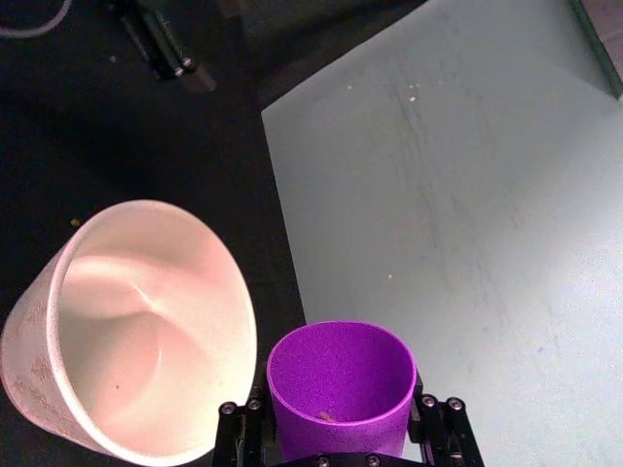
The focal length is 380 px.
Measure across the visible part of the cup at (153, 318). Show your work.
Physical span ~ 12.4 cm
Opposite edges: (69, 438), (214, 233)
Apparent span = sqrt((214 - 69)**2 + (438 - 233)**2) = 251 px
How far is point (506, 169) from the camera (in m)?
0.66
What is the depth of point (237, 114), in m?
0.48
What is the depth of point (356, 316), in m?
0.75
